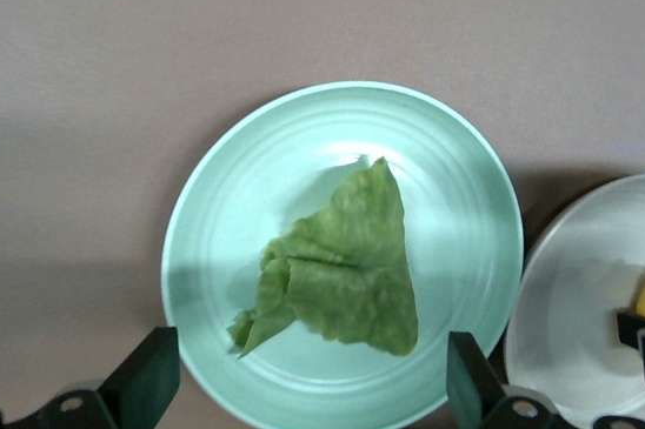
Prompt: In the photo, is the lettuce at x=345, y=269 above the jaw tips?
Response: yes

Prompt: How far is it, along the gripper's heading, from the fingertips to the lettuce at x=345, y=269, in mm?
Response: 82mm

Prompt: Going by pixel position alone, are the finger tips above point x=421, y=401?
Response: yes

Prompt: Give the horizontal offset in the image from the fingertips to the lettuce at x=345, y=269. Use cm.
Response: 1.2cm to the right

